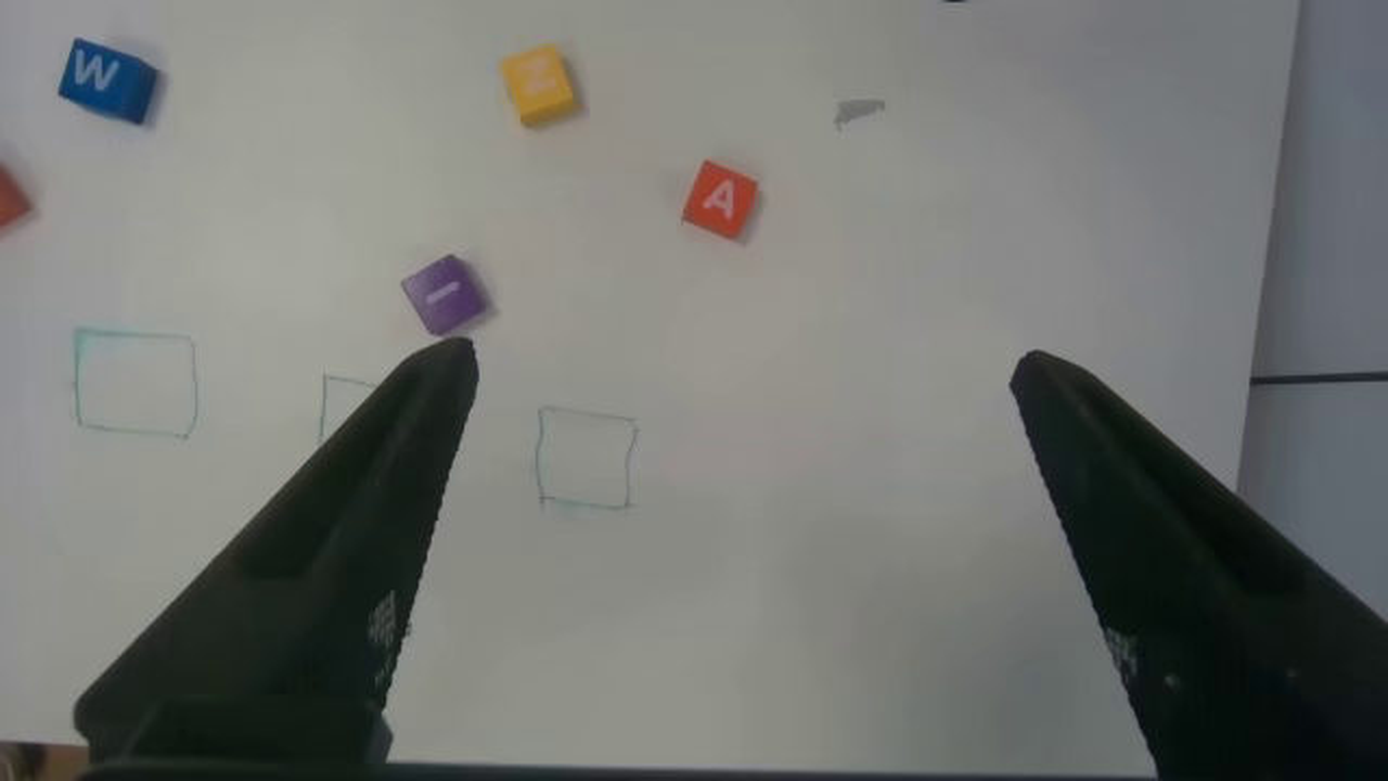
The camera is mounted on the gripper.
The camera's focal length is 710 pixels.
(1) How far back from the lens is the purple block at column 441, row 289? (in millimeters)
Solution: 346 millimeters
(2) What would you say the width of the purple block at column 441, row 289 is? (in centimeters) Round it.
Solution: 3 centimeters
